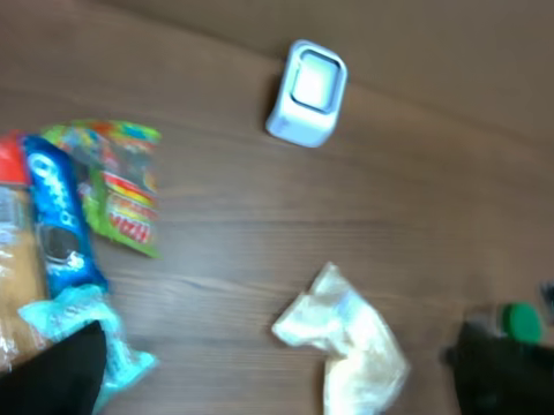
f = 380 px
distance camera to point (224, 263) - 0.490 m
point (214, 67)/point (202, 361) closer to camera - point (202, 361)
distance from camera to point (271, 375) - 0.473 m
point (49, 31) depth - 0.486 m
